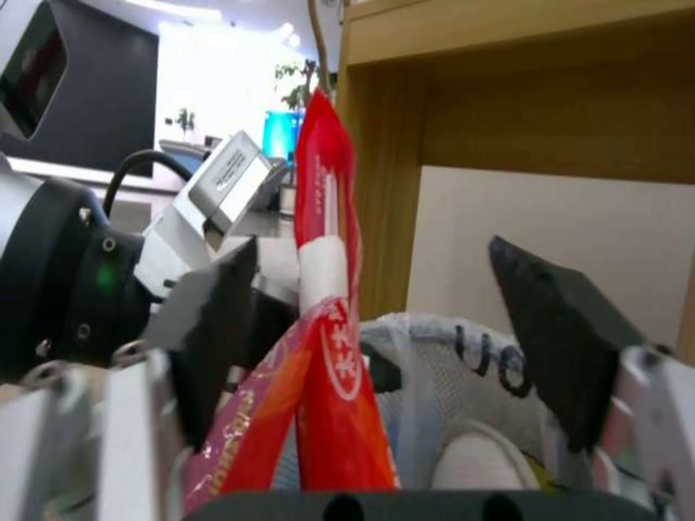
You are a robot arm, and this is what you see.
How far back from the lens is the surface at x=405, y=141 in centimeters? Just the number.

99.8

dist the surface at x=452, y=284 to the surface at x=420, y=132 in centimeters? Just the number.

48.5

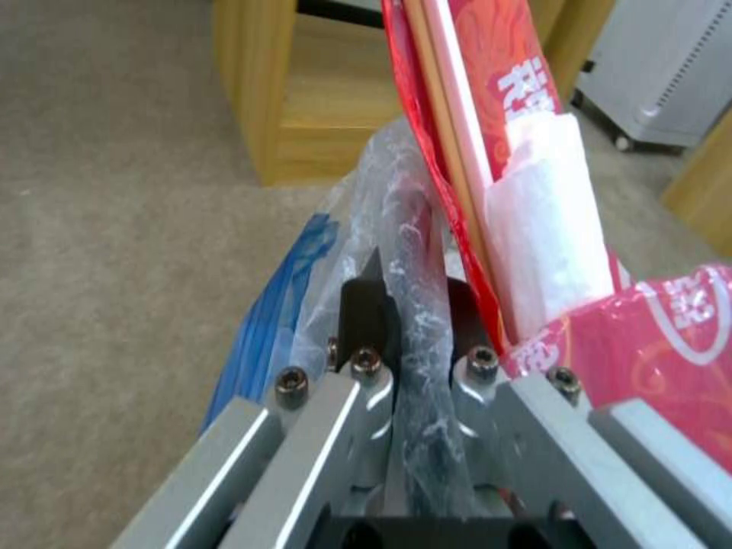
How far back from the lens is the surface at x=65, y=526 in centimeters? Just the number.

30.1

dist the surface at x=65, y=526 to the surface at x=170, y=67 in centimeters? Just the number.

65.6

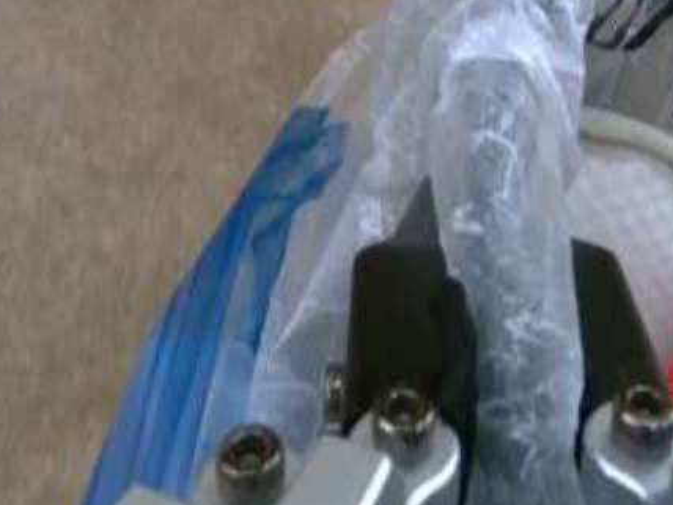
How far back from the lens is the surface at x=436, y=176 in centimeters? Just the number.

11.0

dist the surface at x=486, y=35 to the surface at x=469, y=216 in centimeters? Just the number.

2.4

